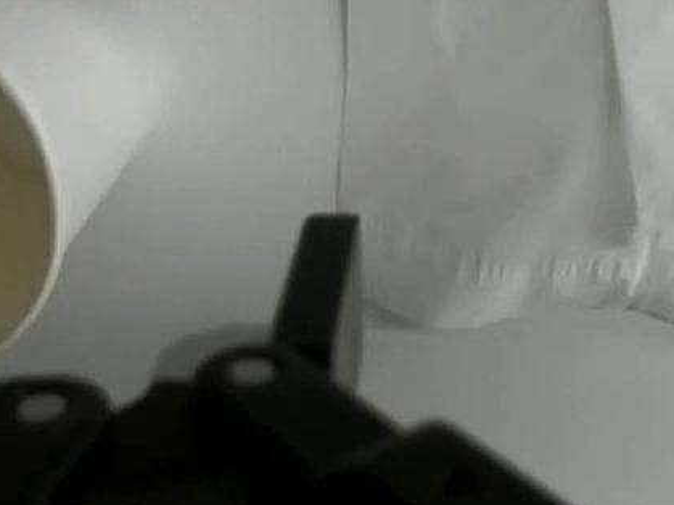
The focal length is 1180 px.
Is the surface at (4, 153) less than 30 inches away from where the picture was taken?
Yes.

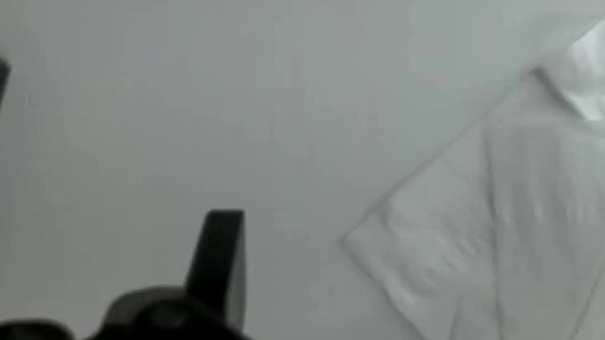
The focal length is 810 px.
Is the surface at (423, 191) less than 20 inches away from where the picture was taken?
Yes.

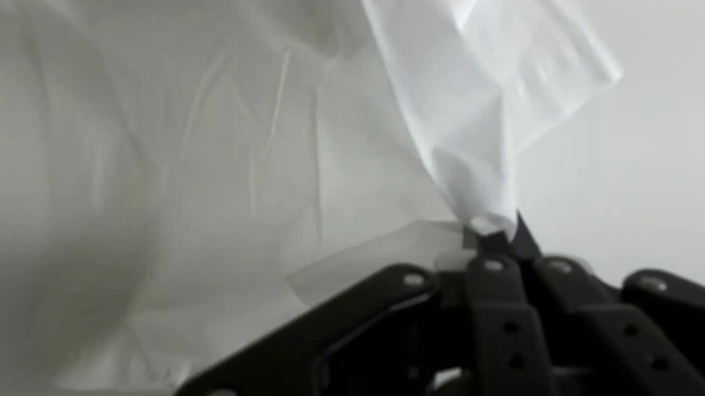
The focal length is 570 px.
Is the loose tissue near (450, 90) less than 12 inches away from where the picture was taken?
Yes.

